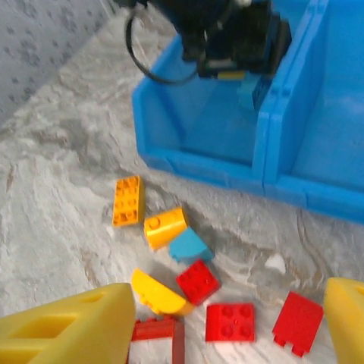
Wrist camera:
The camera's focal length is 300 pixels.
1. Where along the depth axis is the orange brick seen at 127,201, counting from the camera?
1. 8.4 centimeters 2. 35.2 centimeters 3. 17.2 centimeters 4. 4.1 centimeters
2. 35.2 centimeters
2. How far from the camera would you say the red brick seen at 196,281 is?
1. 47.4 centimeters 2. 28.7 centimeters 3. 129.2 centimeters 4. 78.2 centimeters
2. 28.7 centimeters
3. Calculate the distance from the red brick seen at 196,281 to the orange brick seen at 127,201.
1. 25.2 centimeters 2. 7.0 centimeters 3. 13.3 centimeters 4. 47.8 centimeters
3. 13.3 centimeters
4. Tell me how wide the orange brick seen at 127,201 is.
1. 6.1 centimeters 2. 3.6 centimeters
2. 3.6 centimeters
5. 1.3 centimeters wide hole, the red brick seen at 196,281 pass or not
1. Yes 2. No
2. No
